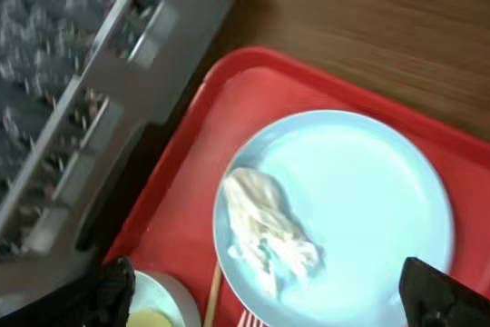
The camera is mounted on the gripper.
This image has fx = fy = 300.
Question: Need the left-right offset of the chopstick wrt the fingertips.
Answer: Left: 4.9 cm.

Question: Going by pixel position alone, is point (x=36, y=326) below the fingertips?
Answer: Yes.

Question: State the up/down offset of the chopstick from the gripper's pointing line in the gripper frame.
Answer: Down: 14.6 cm.

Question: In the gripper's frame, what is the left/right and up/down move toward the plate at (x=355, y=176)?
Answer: Right: 7.3 cm, down: 4.2 cm.

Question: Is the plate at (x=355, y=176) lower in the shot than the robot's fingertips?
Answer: No.

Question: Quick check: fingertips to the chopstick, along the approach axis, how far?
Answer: 12.0 cm.

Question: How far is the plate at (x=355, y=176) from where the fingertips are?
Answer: 17.1 cm.

